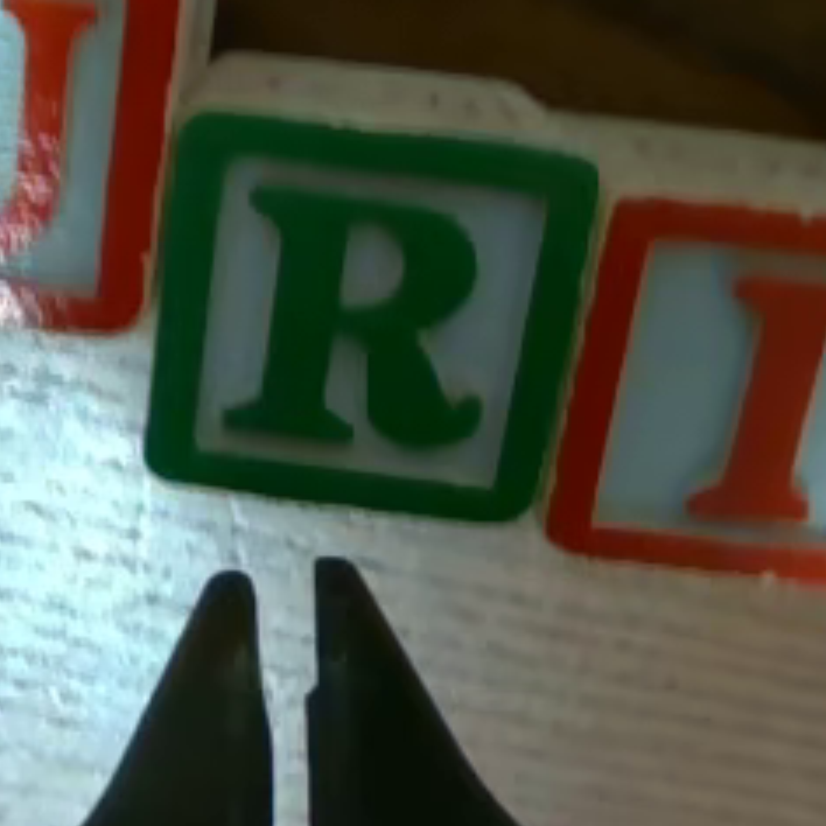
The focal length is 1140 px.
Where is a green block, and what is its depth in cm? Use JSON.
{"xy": [376, 253], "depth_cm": 8.0}
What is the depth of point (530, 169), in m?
0.08
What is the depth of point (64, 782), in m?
0.13
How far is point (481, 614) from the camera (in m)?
0.12
